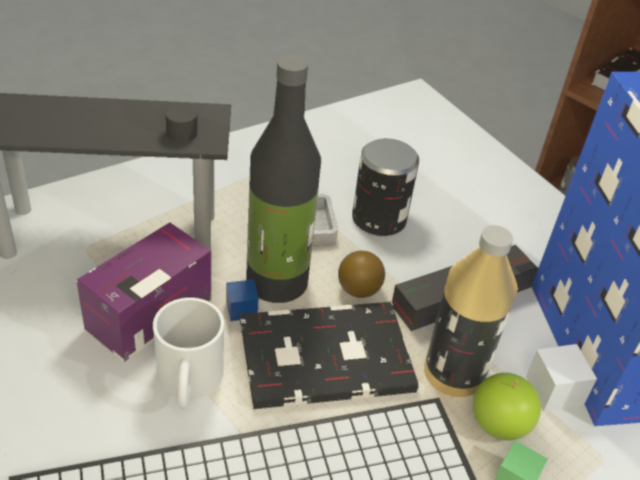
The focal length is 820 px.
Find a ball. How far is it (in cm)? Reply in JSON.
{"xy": [361, 274], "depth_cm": 94.4}
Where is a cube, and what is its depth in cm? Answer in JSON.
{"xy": [561, 377], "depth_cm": 85.8}
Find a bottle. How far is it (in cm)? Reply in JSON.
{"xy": [472, 316], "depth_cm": 80.1}
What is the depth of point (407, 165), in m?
1.002
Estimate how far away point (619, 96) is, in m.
0.800
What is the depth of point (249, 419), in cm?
84.3
